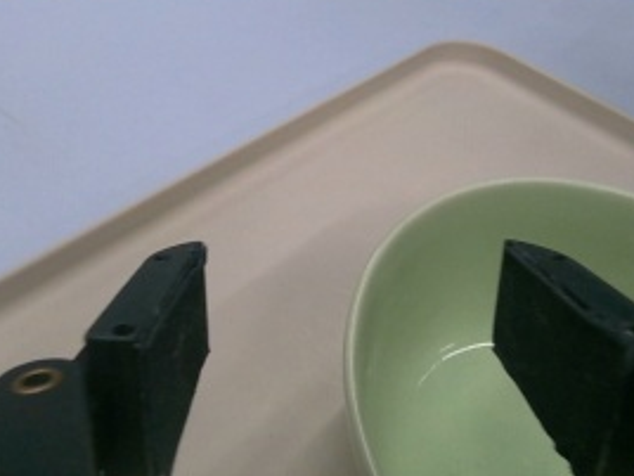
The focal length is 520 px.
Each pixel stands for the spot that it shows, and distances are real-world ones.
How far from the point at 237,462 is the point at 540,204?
0.114 meters

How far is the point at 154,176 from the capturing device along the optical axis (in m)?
0.219

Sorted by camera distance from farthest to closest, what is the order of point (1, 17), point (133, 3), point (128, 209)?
point (133, 3) → point (1, 17) → point (128, 209)

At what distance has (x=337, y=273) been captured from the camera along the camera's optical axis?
0.643 ft

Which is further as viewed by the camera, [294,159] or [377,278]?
[294,159]

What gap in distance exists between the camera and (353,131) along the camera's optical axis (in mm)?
251

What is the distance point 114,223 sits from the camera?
187mm

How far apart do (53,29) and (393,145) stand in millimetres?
198

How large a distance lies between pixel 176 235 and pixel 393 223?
0.291 ft

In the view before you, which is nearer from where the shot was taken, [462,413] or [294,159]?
[462,413]

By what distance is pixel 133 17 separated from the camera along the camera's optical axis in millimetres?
297

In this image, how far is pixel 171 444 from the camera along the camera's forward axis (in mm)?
78

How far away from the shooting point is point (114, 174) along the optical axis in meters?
0.217

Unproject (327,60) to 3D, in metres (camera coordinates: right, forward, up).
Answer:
(0.006, 0.291, 0.100)

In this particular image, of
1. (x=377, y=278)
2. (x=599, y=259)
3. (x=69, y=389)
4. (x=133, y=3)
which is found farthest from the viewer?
(x=133, y=3)

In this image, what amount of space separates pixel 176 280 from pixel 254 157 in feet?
0.481

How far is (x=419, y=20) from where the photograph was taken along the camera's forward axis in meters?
0.334

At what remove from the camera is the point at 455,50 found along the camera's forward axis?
29.8 cm

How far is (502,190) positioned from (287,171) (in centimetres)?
10.8

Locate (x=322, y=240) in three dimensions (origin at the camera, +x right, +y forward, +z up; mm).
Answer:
(2, 205, -1)

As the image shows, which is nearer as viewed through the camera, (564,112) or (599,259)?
(599,259)

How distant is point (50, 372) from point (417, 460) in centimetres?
12.2

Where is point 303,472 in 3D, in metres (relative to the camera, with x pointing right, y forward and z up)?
(-0.004, 0.149, -0.069)
